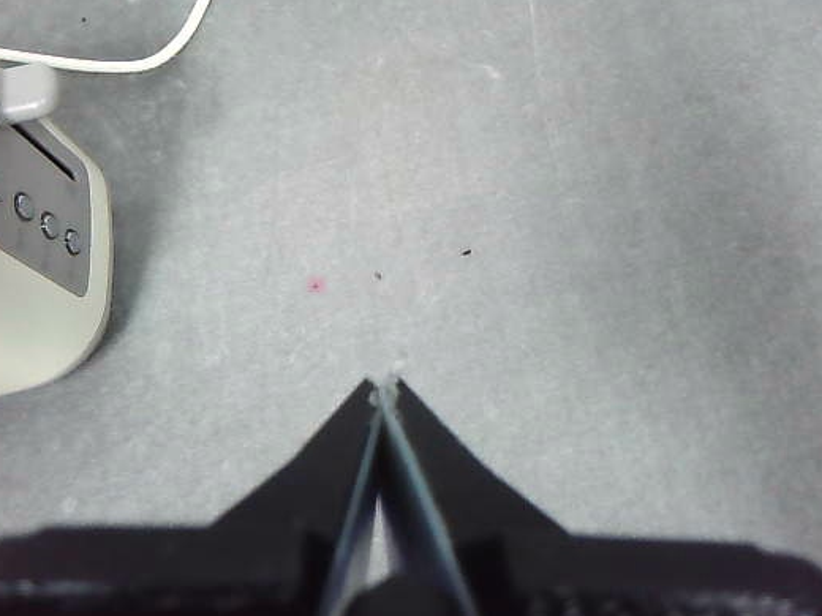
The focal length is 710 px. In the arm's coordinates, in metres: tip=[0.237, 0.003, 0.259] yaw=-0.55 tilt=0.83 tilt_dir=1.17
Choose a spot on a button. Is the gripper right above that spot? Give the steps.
Button: pixel (22, 201)
Spot straight below the gripper: (466, 519)
Offset right in the image: about -0.193 m
Offset up in the image: about 0.127 m
Image right, in the arm's axes = (cos(yaw), sin(yaw)) = (cos(-0.55), sin(-0.55)) = (0.853, -0.523)
Image up, in the arm's axes = (-sin(yaw), cos(yaw)) = (0.523, 0.853)
Move = offset right * image right + offset up * image up = -0.193 * (0.853, -0.523) + 0.127 * (0.523, 0.853) = (-0.098, 0.209) m
New position = tip + move = (0.237, 0.003) + (-0.098, 0.209) = (0.139, 0.212) m
Distance to move = sqrt((-0.098)^2 + 0.209^2) = 0.231 m
Lined up (within 0.02 m)? 0.231 >= 0.02, so no
